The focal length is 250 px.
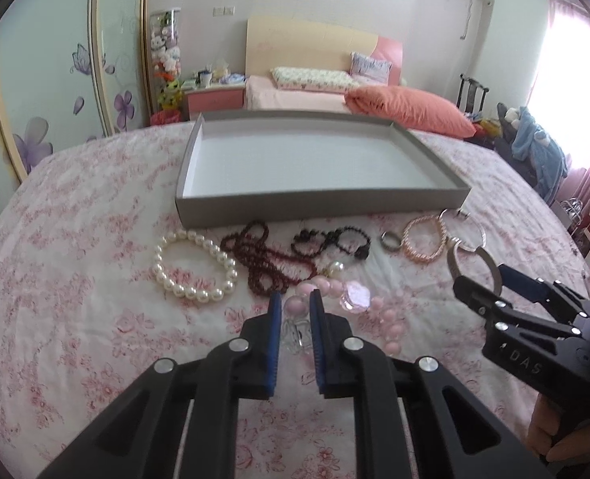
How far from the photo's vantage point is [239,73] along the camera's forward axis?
1.743 meters

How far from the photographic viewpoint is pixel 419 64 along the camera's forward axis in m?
1.907

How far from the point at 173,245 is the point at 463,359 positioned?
25.4 centimetres

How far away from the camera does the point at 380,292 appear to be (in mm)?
179

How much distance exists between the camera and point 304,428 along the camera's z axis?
111mm

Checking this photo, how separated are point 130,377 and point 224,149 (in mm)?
278

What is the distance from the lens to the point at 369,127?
0.378 m

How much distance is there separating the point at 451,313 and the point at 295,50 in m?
2.239

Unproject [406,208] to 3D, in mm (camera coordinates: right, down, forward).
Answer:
(119, -33, 243)

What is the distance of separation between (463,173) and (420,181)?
13.8cm

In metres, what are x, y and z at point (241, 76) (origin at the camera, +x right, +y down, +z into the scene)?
(-0.442, -1.336, 1.660)

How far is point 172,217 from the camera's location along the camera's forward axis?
0.693 feet

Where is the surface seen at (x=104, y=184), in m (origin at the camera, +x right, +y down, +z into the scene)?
(-0.243, -0.070, 0.238)

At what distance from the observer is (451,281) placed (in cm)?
19.2

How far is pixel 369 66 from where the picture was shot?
172.5 centimetres

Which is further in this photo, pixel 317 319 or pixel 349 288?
pixel 349 288

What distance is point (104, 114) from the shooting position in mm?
982

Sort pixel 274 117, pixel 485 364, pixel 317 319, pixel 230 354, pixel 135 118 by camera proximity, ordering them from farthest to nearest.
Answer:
pixel 135 118, pixel 274 117, pixel 485 364, pixel 317 319, pixel 230 354

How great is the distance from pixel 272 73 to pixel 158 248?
2.017 metres

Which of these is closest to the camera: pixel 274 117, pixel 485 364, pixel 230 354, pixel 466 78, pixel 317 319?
pixel 230 354

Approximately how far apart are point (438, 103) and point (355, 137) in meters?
1.209

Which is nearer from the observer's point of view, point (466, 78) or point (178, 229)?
point (178, 229)

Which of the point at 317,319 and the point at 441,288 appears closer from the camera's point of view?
the point at 317,319
